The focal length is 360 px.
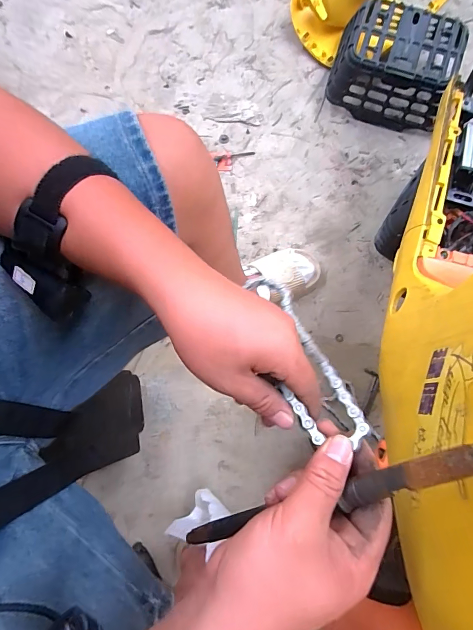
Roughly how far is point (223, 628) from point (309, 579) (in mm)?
51

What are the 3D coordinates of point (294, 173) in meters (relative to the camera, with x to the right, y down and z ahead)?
(0.152, -0.368, 0.925)

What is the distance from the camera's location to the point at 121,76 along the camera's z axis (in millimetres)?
1020

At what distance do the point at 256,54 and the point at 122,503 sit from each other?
118.5 centimetres

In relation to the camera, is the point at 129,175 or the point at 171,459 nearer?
the point at 129,175

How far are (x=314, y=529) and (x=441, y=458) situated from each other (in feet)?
0.27

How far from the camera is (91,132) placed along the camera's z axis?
34.0 centimetres

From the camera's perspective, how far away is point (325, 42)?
100.9 centimetres

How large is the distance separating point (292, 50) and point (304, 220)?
55.2 centimetres

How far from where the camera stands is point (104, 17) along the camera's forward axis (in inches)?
41.24

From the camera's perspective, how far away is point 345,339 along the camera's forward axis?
2.672ft

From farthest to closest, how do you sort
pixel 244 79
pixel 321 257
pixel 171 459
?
1. pixel 244 79
2. pixel 321 257
3. pixel 171 459

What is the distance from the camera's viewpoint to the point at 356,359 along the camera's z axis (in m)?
0.80

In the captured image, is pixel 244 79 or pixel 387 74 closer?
pixel 387 74

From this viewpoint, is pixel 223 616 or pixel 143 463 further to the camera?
pixel 143 463

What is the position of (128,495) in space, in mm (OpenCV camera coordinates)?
(-214, 361, 766)

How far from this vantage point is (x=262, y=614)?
0.20 meters

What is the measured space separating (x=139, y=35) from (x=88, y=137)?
986mm

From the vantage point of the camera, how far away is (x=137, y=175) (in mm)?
326

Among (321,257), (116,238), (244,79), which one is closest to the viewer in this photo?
(116,238)

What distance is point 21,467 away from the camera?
0.38 m

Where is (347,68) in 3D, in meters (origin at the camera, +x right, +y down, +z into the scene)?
(0.281, -0.623, 0.877)

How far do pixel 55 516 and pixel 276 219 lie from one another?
0.72 m
